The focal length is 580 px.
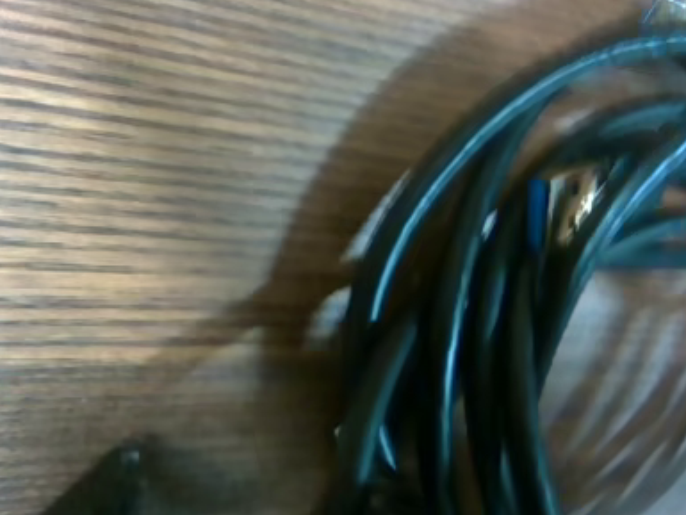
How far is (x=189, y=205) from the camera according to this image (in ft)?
0.294

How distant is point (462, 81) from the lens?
11.0 centimetres

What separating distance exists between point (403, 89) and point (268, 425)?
65 millimetres

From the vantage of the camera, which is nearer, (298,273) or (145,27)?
(145,27)

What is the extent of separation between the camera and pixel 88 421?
0.088 meters

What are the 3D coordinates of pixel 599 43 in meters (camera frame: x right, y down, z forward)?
(0.047, -0.040, 0.117)

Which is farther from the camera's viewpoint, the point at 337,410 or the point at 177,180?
the point at 337,410

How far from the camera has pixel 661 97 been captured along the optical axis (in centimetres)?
12.2

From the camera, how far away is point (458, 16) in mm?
106

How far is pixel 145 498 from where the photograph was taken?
9.6cm

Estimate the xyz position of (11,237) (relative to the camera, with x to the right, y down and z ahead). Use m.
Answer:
(-0.048, -0.003, 0.078)

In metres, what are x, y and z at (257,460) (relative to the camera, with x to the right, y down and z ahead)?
(-0.016, 0.038, 0.106)

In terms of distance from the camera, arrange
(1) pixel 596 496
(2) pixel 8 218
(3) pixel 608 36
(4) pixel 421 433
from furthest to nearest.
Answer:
(1) pixel 596 496 → (3) pixel 608 36 → (4) pixel 421 433 → (2) pixel 8 218

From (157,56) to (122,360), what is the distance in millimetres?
48

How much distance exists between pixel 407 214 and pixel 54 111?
0.185ft

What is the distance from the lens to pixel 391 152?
0.346ft

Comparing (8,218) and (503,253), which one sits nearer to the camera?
(8,218)

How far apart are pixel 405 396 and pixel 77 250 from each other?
57 mm

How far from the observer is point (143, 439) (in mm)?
94

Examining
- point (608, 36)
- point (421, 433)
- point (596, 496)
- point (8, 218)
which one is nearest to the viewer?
point (8, 218)

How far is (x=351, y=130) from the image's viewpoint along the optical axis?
101 millimetres

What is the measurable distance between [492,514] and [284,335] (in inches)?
1.85

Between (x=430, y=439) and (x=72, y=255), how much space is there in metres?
0.064
